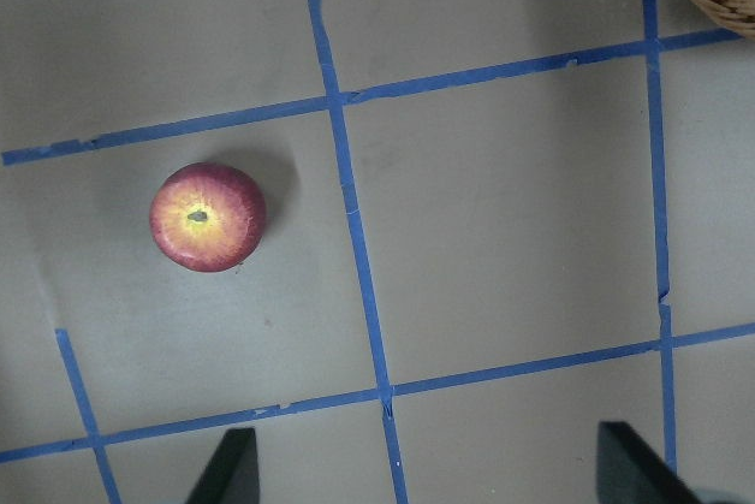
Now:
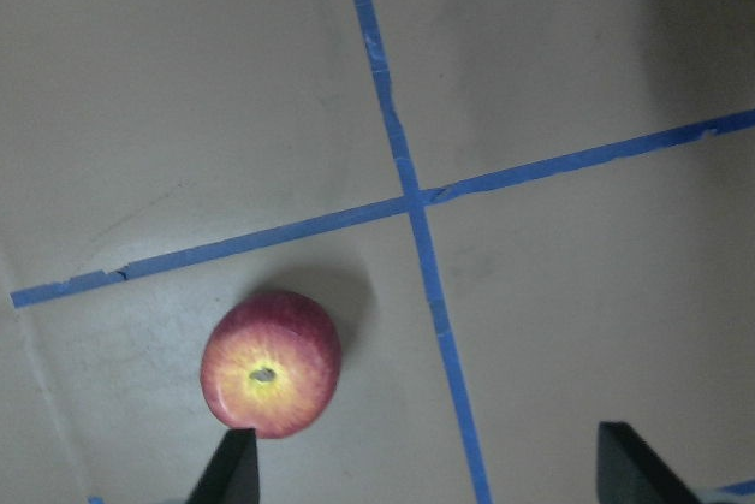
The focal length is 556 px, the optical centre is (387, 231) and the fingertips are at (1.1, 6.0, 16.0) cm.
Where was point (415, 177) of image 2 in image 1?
[336, 81]
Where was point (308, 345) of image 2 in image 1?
[235, 196]
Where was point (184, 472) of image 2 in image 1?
[135, 312]
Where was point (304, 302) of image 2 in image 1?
[238, 172]
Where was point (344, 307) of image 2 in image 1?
[273, 184]
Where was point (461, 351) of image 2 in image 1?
[365, 228]
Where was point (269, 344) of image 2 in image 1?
[204, 192]
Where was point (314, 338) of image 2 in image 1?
[240, 192]
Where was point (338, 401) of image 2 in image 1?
[264, 261]
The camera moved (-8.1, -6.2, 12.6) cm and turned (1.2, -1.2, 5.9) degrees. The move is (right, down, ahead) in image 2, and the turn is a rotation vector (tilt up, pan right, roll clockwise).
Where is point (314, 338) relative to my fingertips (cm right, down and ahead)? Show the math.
Match in image 1: (240, 192)
Lens distortion: small
Corrected for the turn = (240, 192) rotated by (-1.2, 1.2, -5.9) degrees = (250, 218)
Disparity in y = 218 - 338 = -120 px
Pixels from centre = 218 - 231 = -13 px
Depth = (focal length × move down - pixels from centre × move ahead) / disparity = (556 × (-6.2) - (-13) × 12.6) / (-120) = (-3447.2 - (-163.8)) / (-120) = -3283.4 / (-120) = 27.4 cm
Right of the camera = (x - centre x) × depth / focal length = (314 - 387) × 27.4 / 556 = -3.6 cm
Down from the camera = (y - centre y) × depth / focal length = (338 - 231) × 27.4 / 556 = 5.3 cm
Offset = (right, down, depth) - fingertips = (-3.6, 5.3, 27.4) - (1.1, 6.0, 16.0) = (-4.7, -0.7, 11.4) cm
If I closed now, would that point be between the fingertips? no
